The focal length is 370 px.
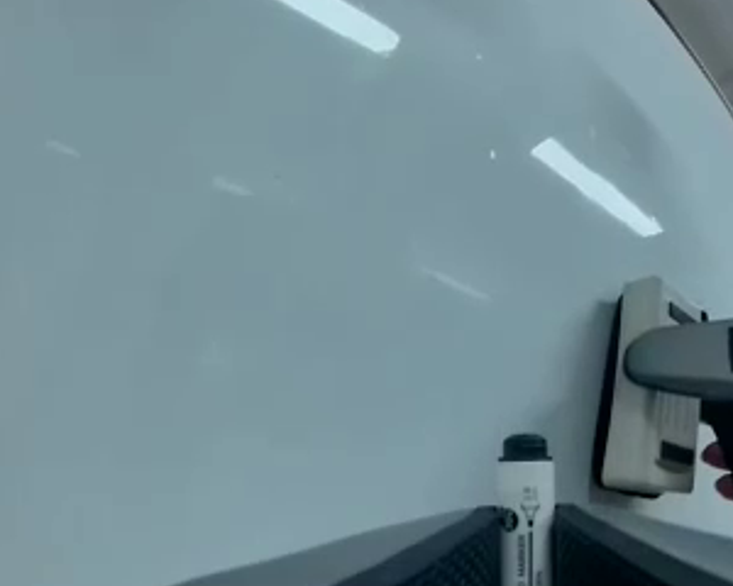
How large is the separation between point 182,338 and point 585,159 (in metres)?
0.233

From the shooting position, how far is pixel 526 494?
0.294ft

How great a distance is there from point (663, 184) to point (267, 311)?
312mm

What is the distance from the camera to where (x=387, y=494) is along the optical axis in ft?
0.421

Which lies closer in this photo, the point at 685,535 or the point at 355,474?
the point at 685,535

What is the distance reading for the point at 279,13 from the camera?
0.500 feet

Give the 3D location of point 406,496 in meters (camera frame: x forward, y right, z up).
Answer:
(0.130, 0.011, -0.077)

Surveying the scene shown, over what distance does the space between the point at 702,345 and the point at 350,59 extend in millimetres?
195

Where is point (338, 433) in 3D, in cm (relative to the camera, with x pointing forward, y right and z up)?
(12.9, -1.1, -4.8)

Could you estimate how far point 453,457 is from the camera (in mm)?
138

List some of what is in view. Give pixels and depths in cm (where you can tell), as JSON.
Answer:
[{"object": "whiteboard", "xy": [162, 296]}, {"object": "eraser", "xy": [651, 401], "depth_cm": 12.3}]

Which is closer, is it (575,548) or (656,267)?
(575,548)

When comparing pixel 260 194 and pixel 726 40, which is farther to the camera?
pixel 726 40

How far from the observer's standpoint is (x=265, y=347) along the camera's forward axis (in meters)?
0.128

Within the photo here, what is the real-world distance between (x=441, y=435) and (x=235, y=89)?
15.7cm

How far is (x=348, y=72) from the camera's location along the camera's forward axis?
158 mm

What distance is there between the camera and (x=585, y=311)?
175mm

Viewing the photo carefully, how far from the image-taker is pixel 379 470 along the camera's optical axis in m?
0.129
